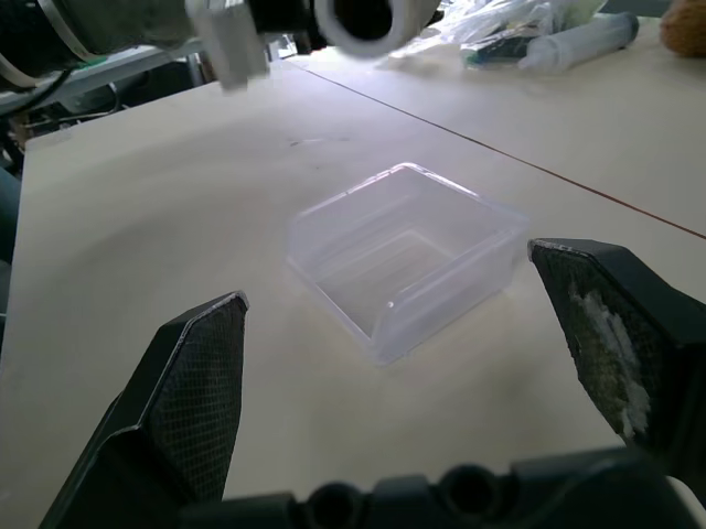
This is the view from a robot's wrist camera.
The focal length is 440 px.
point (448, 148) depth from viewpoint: 37.5 centimetres
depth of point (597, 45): 47.5 centimetres
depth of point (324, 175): 36.1 centimetres
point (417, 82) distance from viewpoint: 51.6 centimetres
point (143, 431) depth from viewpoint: 5.9 centimetres
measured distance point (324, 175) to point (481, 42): 31.9 centimetres
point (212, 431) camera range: 7.3 centimetres
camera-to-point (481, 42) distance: 53.1 centimetres
